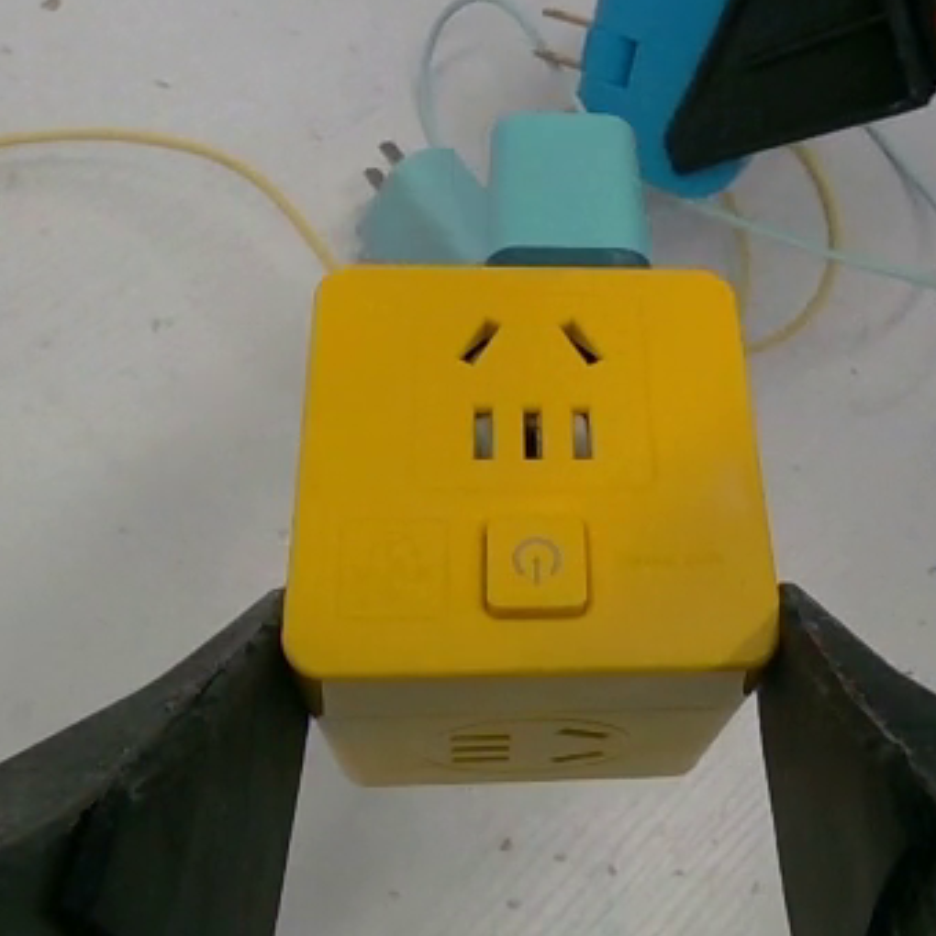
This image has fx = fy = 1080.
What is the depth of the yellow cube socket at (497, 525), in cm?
13.1
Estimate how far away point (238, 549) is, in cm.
31.3
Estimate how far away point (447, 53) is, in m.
0.393
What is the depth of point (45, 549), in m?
0.300
